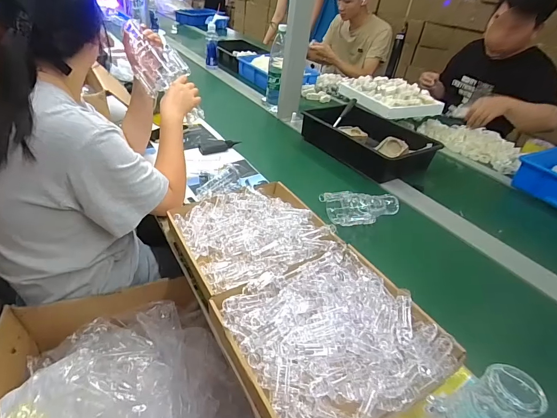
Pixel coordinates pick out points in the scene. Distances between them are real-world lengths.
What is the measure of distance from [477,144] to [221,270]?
1058 millimetres

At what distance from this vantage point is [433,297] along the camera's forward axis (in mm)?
1008

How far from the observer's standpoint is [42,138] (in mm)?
536

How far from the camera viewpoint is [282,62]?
1324 millimetres

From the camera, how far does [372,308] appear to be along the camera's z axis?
0.563 m

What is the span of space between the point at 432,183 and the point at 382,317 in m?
1.095

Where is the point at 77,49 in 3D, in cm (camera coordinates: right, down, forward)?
(-39.3, -31.2, 61.3)

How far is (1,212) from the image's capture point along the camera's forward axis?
58.0 centimetres

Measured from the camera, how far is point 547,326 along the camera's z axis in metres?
0.781

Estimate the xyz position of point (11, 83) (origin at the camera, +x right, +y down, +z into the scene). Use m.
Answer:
(-0.458, -0.215, 0.527)

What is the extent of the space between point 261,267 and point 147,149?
1.986 ft

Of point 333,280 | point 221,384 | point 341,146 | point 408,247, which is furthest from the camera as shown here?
point 341,146

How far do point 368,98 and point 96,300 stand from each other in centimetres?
116.4

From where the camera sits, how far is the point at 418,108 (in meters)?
1.292

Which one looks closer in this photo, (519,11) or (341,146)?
(341,146)

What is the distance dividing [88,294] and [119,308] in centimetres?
7.8

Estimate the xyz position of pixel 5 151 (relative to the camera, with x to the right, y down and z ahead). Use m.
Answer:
(-0.478, -0.101, 0.535)

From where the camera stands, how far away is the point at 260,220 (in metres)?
0.753

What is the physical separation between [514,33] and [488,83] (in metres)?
0.196

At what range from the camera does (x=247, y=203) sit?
30.62 inches

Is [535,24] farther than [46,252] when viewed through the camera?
Yes

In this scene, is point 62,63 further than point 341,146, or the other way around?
point 341,146

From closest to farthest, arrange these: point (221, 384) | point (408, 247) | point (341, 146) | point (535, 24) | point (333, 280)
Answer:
point (333, 280) < point (221, 384) < point (408, 247) < point (341, 146) < point (535, 24)
